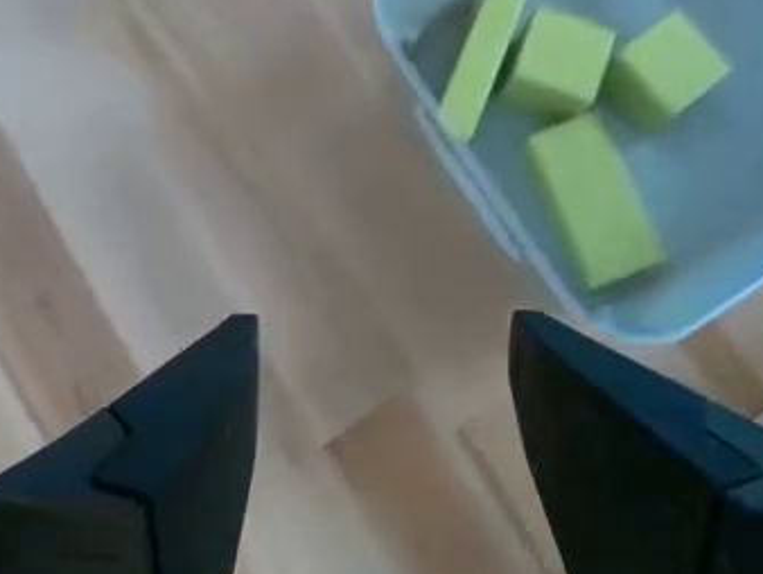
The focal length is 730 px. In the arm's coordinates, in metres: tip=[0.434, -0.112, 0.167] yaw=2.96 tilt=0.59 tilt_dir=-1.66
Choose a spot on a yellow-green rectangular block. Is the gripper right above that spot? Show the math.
Yellow-green rectangular block: at (576, 166)
Going straight down, the gripper lands at: (378, 367)
Gap right in the image ≈ 0.074 m
Gap up in the image ≈ 0.073 m
Image right, in the arm's axes = (cos(yaw), sin(yaw)) = (cos(2.96), sin(2.96)) = (-0.984, 0.181)
Image up, in the arm's axes = (-sin(yaw), cos(yaw)) = (-0.181, -0.984)
Move = gap right · image right + gap up · image up = 0.074 · (-0.984, 0.181) + 0.073 · (-0.181, -0.984) = (-0.086, -0.058) m
Target = tip + move = (0.434, -0.112) + (-0.086, -0.058) = (0.348, -0.170) m
Distance to move = √((-0.086)² + (-0.058)²) = 0.104 m
Lined up (within 0.02 m)? 0.104 ≥ 0.02, so no
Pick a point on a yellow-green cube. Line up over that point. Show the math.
Yellow-green cube: at (667, 68)
Going straight down, the gripper lands at: (378, 367)
Gap right in the image ≈ 0.105 m
Gap up in the image ≈ 0.104 m
Image right, in the arm's axes = (cos(yaw), sin(yaw)) = (cos(2.96), sin(2.96)) = (-0.984, 0.181)
Image up, in the arm's axes = (-sin(yaw), cos(yaw)) = (-0.181, -0.984)
Move = gap right · image right + gap up · image up = 0.105 · (-0.984, 0.181) + 0.104 · (-0.181, -0.984) = (-0.122, -0.083) m
Target = tip + move = (0.434, -0.112) + (-0.122, -0.083) = (0.312, -0.195) m
Distance to move = √((-0.122)² + (-0.083)²) = 0.148 m
Lined up before moving (within 0.02 m)? 0.148 ≥ 0.02, so no
